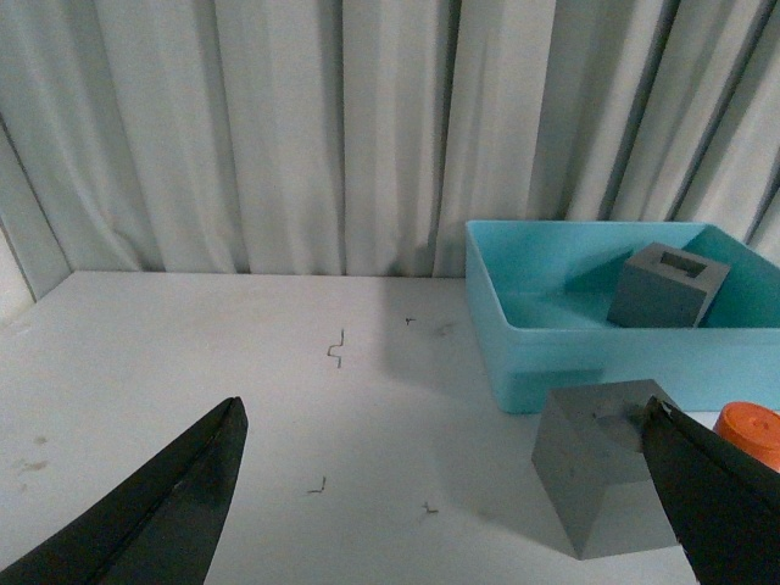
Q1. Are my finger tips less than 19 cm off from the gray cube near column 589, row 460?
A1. no

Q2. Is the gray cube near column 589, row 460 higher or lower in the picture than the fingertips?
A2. lower

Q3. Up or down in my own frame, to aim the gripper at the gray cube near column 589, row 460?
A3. down

